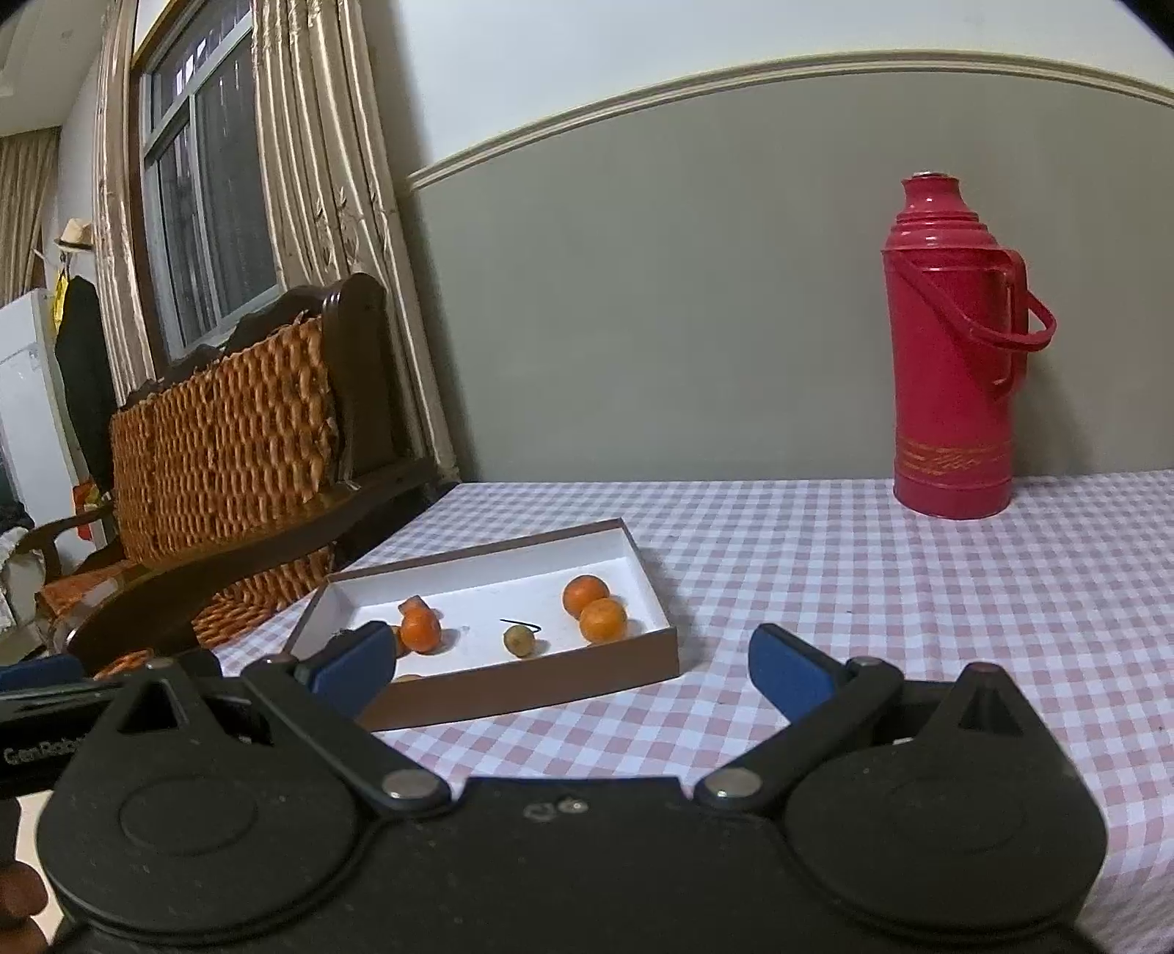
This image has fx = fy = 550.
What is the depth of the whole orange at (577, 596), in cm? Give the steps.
Actual size ≈ 3.9 cm
Opposite edges: (564, 607), (600, 580)
Size in pixels = sqrt((600 - 564)^2 + (607 - 580)^2) = 45 px
Distance = focal length * actual size / size in pixels = 550 * 3.9 / 45 = 47.7 cm
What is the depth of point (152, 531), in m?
1.28
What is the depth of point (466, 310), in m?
0.86
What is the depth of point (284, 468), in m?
0.87
